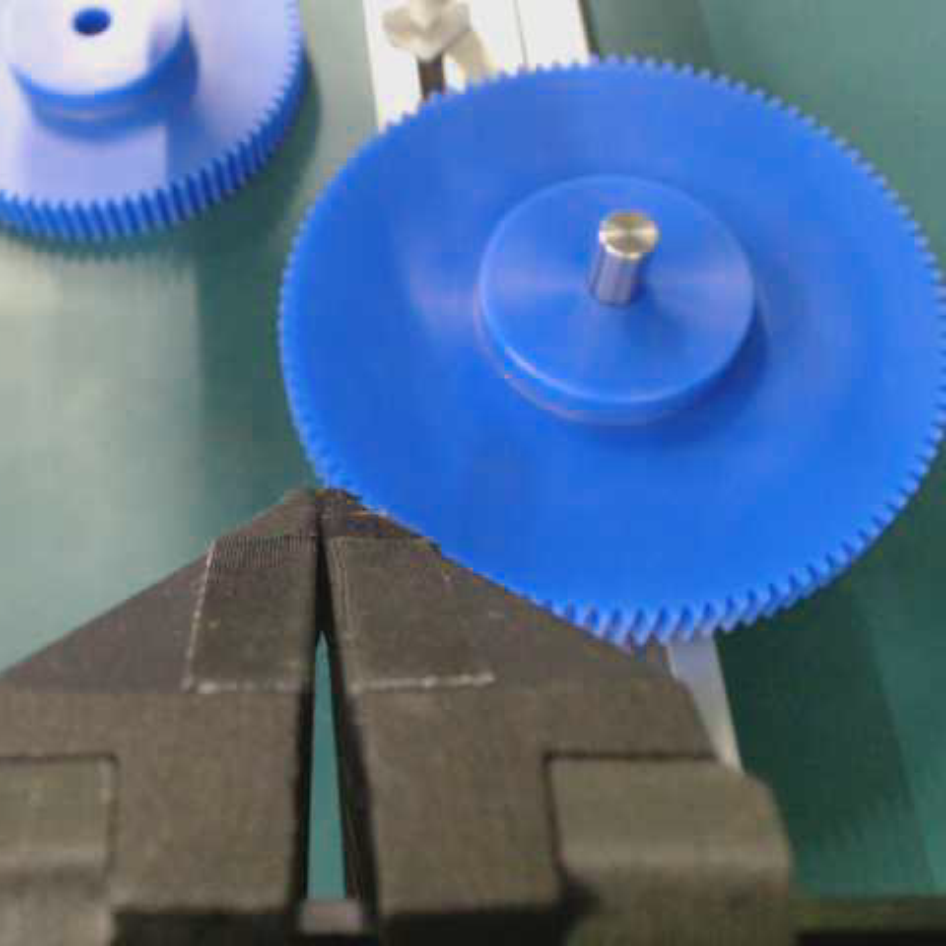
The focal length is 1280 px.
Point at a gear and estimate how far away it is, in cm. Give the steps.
Position in the image: (667, 462)
Opposite edges: (334, 183), (915, 486)
Size in the image = sqrt((915 - 334)^2 + (486 - 183)^2) = 655 px
Real size: about 14.5 cm
Distance from the camera = focal length * real size / size in the image = 1280 * 14.5 / 655 = 28.3 cm
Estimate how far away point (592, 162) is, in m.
0.30
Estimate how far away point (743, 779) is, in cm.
7.9
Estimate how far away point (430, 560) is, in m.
0.12
